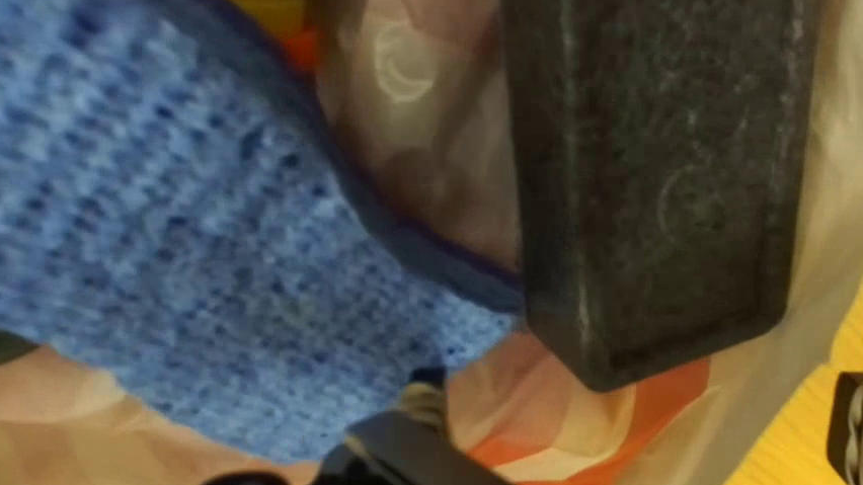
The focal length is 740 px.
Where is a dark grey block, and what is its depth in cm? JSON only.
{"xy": [657, 14], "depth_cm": 11.7}
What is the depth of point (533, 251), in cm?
14.7
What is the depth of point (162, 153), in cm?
10.8
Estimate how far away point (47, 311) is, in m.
0.120
